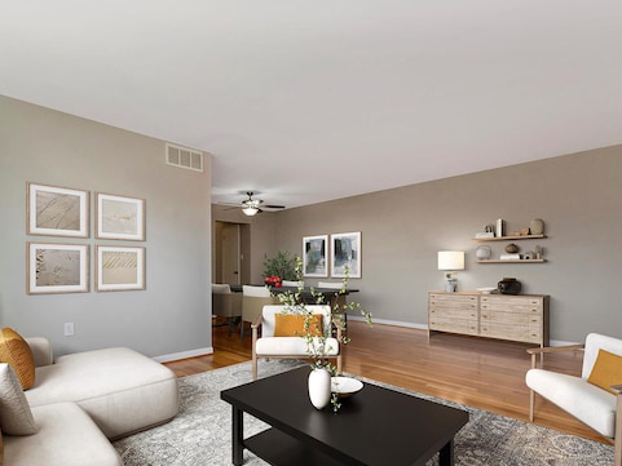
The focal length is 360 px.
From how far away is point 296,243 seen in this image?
8.87 meters

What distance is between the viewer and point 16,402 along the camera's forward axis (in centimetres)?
145

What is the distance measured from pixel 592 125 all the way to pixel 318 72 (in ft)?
10.7

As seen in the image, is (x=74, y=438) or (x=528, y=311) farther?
(x=528, y=311)

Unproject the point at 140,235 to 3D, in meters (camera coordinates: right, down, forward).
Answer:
(-1.96, 0.04, 3.95)

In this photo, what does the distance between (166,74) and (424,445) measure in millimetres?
3058

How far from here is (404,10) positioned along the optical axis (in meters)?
2.26

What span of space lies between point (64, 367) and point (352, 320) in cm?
564

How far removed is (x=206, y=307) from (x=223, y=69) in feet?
9.57

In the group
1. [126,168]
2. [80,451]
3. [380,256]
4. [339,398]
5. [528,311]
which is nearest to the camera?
[80,451]

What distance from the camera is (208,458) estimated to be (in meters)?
2.04

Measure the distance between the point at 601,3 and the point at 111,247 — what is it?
437cm

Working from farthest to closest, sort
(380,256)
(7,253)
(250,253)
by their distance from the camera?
(250,253), (380,256), (7,253)

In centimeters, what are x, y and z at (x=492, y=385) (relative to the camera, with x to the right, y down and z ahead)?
(177, 151, 349)

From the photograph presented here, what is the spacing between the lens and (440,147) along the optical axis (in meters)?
4.78

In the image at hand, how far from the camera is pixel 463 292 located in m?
5.84

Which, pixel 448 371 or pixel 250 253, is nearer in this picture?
pixel 448 371

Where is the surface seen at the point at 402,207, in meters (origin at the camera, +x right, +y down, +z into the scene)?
(1.75, -0.47, 7.05)

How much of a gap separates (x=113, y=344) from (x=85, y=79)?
2.59m

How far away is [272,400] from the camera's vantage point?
1.99 metres

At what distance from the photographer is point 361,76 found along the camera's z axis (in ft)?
9.82

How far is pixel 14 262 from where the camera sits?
3.09m

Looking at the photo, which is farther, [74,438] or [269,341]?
[269,341]
